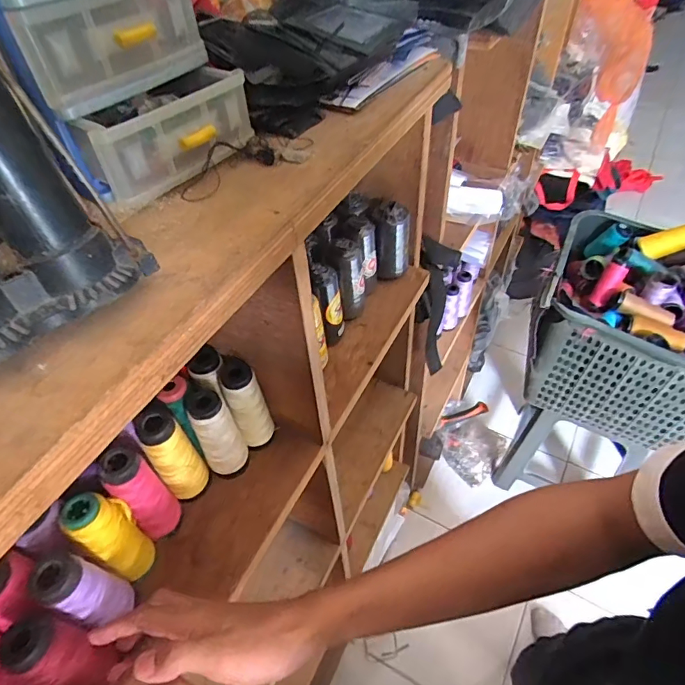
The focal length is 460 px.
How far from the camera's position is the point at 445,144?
0.641 m

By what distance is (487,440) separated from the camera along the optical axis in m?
1.525

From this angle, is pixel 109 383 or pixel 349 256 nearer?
pixel 109 383

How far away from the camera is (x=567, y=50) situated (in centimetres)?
135.8

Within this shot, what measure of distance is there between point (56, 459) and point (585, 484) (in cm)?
36.6

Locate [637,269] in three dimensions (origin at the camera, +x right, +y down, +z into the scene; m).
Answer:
(0.638, -0.157, 1.001)

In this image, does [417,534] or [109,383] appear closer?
[109,383]

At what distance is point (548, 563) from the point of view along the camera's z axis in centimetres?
35.6

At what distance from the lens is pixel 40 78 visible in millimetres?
274

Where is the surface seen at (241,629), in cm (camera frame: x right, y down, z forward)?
(-6.8, 19.5, 31.4)

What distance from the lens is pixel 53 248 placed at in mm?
221

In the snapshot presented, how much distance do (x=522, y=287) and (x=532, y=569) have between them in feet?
5.865

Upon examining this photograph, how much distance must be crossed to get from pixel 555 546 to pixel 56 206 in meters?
0.397

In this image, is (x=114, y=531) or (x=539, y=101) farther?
(x=539, y=101)

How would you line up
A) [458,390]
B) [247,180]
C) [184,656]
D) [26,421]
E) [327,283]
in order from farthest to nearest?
[458,390] > [327,283] > [247,180] > [184,656] > [26,421]

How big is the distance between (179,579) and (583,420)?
0.963 metres

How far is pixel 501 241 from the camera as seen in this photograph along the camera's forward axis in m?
1.345

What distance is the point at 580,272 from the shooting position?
1078 millimetres

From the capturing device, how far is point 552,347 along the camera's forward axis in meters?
1.000

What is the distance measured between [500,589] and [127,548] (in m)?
0.309

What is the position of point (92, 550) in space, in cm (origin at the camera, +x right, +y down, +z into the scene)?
(-19.8, 16.6, 36.8)

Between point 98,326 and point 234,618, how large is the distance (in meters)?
0.224

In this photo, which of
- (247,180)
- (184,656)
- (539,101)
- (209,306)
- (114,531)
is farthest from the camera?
(539,101)
